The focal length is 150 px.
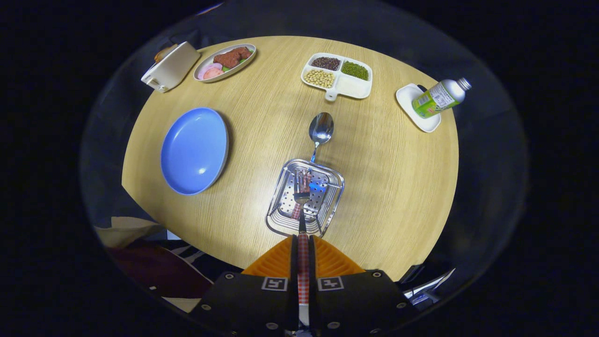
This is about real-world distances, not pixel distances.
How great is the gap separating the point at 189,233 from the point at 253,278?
12.60 inches

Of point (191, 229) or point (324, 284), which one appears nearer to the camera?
point (324, 284)

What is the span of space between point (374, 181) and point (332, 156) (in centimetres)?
9.3

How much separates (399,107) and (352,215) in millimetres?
289

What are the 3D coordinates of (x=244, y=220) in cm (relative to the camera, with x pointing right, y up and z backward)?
(-11.2, -9.8, -26.3)

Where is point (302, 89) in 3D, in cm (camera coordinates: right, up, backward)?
(-0.2, 20.3, -27.1)

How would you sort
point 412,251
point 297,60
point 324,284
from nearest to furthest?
1. point 324,284
2. point 412,251
3. point 297,60

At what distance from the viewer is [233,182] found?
10.50 inches

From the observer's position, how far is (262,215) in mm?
263

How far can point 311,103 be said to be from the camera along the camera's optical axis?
0.883 feet

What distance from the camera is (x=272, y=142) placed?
10.55 inches

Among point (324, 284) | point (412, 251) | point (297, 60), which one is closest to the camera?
point (324, 284)

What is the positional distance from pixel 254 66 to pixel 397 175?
0.440 m

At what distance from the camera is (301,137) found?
267 millimetres

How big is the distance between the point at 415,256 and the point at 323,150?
0.377 meters

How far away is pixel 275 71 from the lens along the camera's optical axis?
10.81 inches

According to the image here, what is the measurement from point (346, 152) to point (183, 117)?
361mm

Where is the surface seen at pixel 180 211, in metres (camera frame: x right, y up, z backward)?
(-0.284, -0.097, -0.261)

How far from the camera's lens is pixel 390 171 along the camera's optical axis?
0.259 m

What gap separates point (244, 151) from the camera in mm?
268

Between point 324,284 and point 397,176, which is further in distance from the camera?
point 397,176

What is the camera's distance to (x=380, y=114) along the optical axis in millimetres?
264
